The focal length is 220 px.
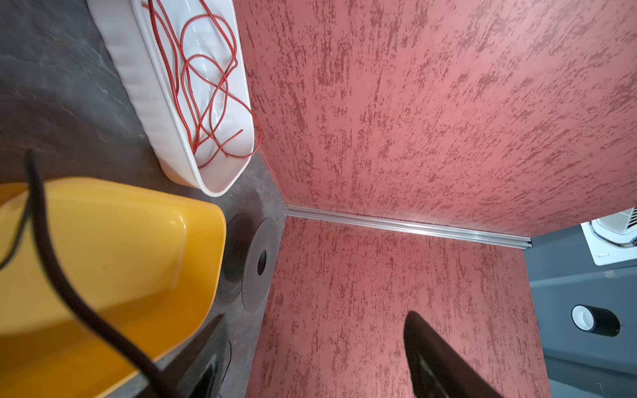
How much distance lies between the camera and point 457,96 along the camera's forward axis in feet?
1.212

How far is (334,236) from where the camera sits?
93.7 cm

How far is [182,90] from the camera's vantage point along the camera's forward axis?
0.308 metres

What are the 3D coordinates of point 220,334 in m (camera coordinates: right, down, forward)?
(-0.037, 0.050, 0.087)

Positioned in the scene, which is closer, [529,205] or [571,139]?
[571,139]

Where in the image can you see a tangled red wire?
[192, 69]

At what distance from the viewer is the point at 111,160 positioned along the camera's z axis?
233 millimetres

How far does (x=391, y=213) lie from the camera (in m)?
0.855

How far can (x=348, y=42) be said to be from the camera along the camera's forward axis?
1.085 ft

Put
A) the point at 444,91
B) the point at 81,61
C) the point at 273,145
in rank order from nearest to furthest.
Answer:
the point at 81,61
the point at 444,91
the point at 273,145

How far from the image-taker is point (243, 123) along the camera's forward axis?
38.3cm

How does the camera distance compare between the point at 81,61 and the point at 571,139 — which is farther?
the point at 571,139

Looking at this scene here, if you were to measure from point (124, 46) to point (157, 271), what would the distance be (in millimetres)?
247

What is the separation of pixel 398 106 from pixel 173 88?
356mm

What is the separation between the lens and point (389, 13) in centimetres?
28.9

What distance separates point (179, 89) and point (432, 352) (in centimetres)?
36.8

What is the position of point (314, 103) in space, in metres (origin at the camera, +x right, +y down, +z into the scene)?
(-0.004, -0.173, 0.442)

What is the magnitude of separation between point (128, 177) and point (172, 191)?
0.066 m
